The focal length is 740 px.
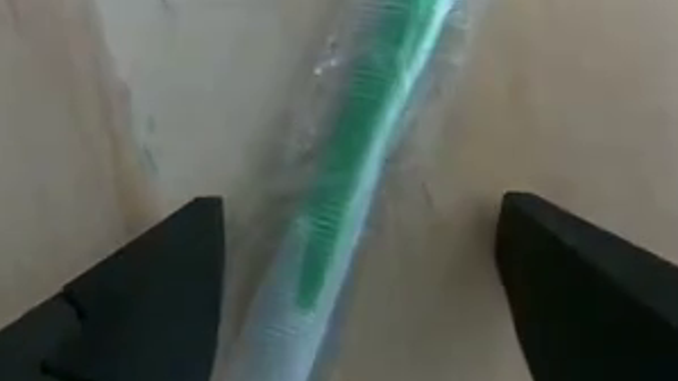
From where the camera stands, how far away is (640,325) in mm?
74

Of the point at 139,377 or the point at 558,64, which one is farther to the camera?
the point at 558,64

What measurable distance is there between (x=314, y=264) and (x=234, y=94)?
0.085ft

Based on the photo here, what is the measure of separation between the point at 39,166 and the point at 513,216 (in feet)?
0.216

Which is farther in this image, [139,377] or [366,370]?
[366,370]

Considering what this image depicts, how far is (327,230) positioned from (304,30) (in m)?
0.028

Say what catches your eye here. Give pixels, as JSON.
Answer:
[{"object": "clear plastic wrapper", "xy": [386, 46]}]

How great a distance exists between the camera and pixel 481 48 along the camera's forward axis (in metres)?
0.102

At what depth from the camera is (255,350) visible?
10.3 centimetres

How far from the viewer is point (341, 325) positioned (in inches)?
4.08

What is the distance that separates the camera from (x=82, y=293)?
75 mm

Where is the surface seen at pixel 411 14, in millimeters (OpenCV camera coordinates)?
(10, -24, 100)

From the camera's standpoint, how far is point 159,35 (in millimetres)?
102

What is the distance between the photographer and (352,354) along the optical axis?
0.104 m

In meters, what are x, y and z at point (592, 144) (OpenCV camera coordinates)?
(0.034, -0.007, 0.102)

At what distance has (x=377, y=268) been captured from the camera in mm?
103

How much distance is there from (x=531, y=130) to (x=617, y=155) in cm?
1.2
